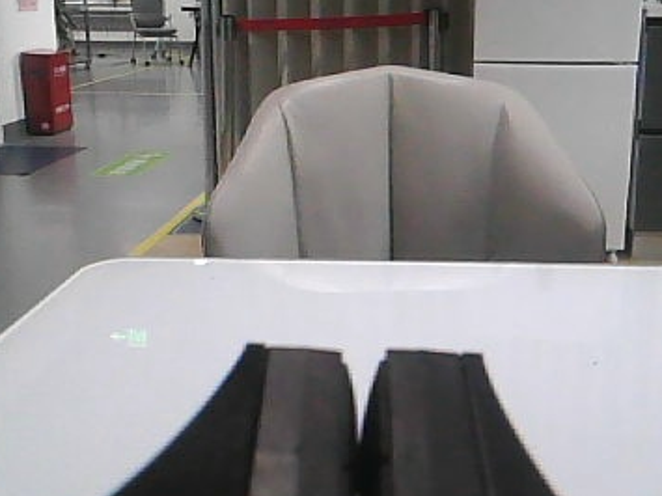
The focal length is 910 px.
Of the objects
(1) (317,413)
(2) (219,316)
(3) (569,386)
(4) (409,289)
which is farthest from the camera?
(4) (409,289)

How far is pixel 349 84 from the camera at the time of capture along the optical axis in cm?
121.6

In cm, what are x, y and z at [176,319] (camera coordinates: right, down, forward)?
(-13.2, 6.1, 78.9)

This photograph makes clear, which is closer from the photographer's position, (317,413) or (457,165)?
(317,413)

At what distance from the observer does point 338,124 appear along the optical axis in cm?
119.2

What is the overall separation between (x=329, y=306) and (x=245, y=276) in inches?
4.70

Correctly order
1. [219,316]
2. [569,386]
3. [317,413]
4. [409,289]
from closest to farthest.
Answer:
[317,413] → [569,386] → [219,316] → [409,289]

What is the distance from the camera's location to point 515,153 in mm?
1147

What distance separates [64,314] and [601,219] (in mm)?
628

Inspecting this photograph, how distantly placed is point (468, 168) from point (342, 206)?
0.563ft

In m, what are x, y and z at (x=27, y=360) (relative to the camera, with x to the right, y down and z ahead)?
(-0.230, 0.085, 0.712)

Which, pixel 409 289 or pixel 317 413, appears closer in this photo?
pixel 317 413

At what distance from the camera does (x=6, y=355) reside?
724mm

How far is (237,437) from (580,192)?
1060mm

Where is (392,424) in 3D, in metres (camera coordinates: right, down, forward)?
(0.006, 0.018, 0.096)

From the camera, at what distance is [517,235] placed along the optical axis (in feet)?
3.726

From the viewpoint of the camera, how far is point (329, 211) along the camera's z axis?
3.878 feet

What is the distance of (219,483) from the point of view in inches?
3.36

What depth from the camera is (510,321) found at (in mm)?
770

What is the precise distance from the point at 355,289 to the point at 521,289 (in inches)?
6.08

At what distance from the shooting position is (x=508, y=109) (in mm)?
1181

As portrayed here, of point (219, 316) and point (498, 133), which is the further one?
point (498, 133)

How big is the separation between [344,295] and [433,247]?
376mm
